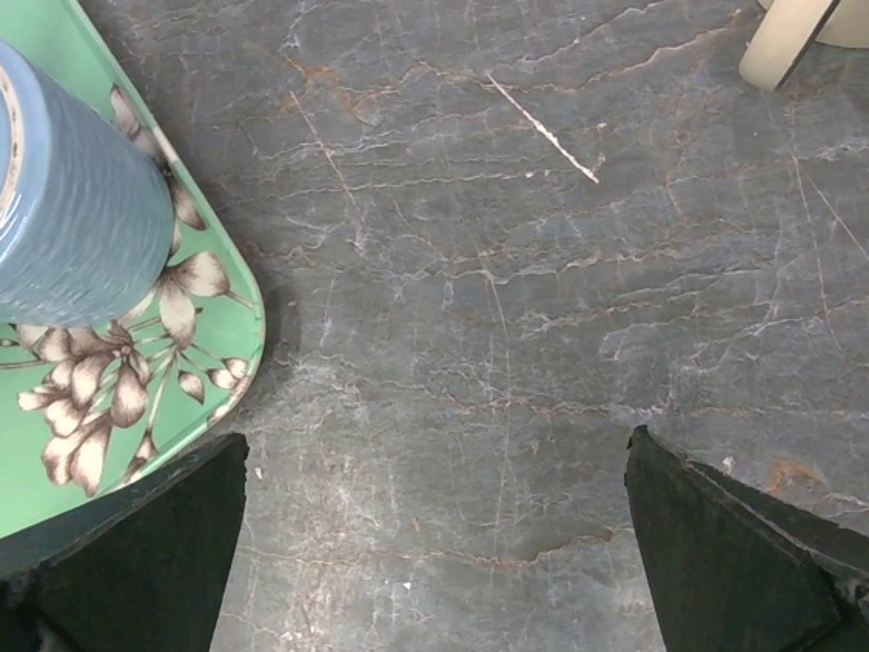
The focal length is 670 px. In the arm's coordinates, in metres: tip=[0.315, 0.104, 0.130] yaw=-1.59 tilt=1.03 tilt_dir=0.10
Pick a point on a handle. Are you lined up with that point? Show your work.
Handle: pixel (783, 42)
Spot straight below the gripper: (497, 452)
Gap right in the image ≈ 0.094 m
Gap up in the image ≈ 0.116 m
Image right, in the arm's axes = (cos(yaw), sin(yaw)) = (cos(-1.59), sin(-1.59)) = (-0.019, -1.000)
Image up, in the arm's axes = (-sin(yaw), cos(yaw)) = (1.000, -0.019)
Move = gap right × image right + gap up × image up = 0.094 × (-0.019, -1.000) + 0.116 × (1.000, -0.019) = (0.114, -0.096) m
New position = tip + move = (0.315, 0.104) + (0.114, -0.096) = (0.429, 0.008) m
Length of the move = √(0.114² + (-0.096)²) = 0.149 m
Lined up (within 0.02 m)? 0.149 ≥ 0.02, so no
